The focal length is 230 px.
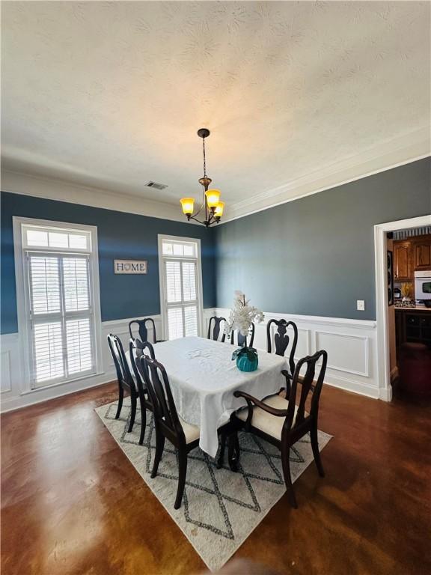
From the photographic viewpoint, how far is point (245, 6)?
4.24ft

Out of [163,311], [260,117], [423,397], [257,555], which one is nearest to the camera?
[257,555]

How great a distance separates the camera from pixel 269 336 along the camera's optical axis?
2883 millimetres

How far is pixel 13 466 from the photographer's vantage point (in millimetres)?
2047

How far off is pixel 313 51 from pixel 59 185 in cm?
343

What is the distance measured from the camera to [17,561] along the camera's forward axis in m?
1.32

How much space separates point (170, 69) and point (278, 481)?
316 cm

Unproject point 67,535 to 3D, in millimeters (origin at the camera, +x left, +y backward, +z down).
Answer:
(936, -1461, 1571)

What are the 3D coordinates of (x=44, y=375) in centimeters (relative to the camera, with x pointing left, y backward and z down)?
(238, -321, 123)

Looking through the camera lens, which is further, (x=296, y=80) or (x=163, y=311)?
(x=163, y=311)

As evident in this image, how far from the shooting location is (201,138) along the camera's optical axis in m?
2.48

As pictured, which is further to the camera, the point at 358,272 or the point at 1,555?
the point at 358,272

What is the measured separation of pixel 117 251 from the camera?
3.91 meters

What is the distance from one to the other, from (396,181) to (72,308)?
461 centimetres

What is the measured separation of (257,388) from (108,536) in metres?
1.35

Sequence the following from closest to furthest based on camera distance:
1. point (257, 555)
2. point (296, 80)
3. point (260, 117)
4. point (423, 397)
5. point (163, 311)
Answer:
point (257, 555), point (296, 80), point (260, 117), point (423, 397), point (163, 311)

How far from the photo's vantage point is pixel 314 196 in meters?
3.47

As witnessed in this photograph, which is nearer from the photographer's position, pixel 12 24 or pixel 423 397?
pixel 12 24

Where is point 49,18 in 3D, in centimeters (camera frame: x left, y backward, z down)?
(94, -131, -153)

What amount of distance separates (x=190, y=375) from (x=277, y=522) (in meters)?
1.10

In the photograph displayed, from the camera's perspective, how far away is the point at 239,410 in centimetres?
191

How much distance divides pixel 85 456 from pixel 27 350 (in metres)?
1.75

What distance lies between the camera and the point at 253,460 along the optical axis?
200 centimetres
